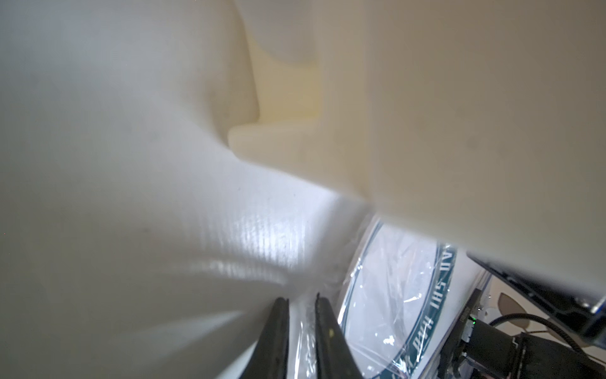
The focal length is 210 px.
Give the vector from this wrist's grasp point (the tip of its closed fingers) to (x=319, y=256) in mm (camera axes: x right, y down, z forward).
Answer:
(9, -18, 14)

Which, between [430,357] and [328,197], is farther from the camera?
[430,357]

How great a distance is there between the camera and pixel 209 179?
6.6cm

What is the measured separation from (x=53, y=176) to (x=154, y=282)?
35 mm

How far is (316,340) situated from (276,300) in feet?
0.070

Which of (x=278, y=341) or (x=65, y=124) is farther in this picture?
(x=278, y=341)

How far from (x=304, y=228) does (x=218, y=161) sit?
0.049 metres

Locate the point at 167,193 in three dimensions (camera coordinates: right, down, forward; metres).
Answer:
(-0.038, 0.001, 0.059)

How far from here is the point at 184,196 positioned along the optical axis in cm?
6.3

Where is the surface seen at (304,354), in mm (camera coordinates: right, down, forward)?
(1, 83, 113)

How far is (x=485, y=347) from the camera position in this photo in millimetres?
351

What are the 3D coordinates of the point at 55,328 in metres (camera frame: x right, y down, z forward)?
(-0.060, 0.032, 0.051)

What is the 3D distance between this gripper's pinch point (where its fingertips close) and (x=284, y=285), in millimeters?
12

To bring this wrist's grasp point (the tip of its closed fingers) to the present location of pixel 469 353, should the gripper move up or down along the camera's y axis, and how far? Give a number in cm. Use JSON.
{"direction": "down", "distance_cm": 20.9}

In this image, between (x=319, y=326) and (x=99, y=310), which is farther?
(x=319, y=326)

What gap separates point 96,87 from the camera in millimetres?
46

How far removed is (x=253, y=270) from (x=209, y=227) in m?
0.026

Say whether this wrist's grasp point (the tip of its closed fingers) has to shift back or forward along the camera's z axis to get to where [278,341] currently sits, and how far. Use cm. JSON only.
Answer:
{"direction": "back", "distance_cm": 2.6}

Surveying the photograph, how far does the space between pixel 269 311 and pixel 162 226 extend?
5.8 cm

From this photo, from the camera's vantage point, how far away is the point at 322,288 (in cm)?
11.5

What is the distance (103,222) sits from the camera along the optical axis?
52 mm

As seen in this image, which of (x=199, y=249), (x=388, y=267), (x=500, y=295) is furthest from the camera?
(x=500, y=295)

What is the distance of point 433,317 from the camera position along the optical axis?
23.5 centimetres

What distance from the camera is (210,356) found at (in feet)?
0.258

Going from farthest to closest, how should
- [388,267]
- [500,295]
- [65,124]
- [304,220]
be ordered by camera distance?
1. [500,295]
2. [388,267]
3. [304,220]
4. [65,124]

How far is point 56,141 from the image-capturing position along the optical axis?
4.4cm

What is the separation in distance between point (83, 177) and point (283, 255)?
68 millimetres
